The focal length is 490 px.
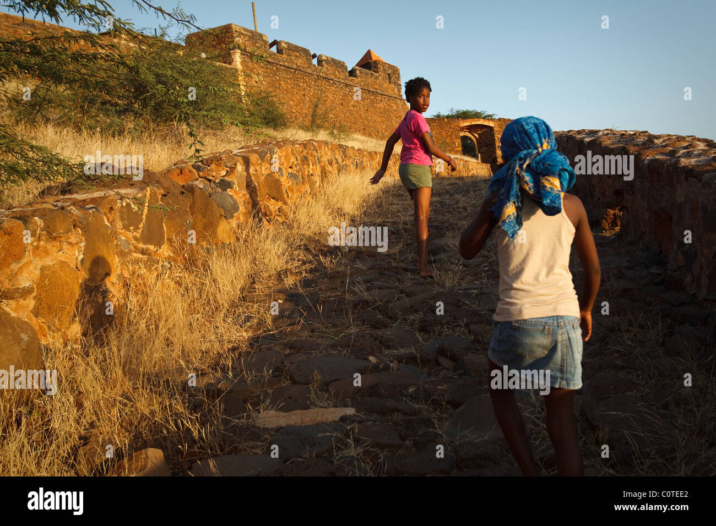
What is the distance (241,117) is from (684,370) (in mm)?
5108

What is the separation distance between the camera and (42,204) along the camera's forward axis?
370cm

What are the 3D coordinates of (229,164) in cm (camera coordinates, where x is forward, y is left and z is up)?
(617, 160, 123)

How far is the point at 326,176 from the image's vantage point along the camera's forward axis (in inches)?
402

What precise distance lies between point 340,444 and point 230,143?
704cm

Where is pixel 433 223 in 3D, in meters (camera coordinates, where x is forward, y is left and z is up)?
(7.52, -1.15, 0.61)

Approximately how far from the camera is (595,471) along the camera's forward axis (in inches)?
87.9

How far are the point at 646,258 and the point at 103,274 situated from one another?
4.67 metres

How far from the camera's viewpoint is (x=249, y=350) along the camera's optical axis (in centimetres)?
371

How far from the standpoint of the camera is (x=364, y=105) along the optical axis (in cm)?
2583

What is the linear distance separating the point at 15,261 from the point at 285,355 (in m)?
1.86

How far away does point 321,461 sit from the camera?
7.93ft

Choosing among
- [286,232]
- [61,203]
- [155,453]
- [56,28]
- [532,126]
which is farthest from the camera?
[56,28]

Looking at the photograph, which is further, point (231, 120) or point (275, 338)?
point (231, 120)

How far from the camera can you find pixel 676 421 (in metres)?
2.46

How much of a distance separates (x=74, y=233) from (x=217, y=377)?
4.87 feet

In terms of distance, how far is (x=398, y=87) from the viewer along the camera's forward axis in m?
29.0

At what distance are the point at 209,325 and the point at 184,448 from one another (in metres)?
1.49

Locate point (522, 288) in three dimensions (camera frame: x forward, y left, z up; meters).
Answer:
(1.93, -0.64, -0.10)

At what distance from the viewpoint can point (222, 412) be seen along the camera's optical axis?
2.89 m

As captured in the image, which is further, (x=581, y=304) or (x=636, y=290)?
(x=636, y=290)

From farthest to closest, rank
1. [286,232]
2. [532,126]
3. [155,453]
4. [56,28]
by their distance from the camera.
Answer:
1. [56,28]
2. [286,232]
3. [155,453]
4. [532,126]

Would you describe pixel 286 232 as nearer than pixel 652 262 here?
No
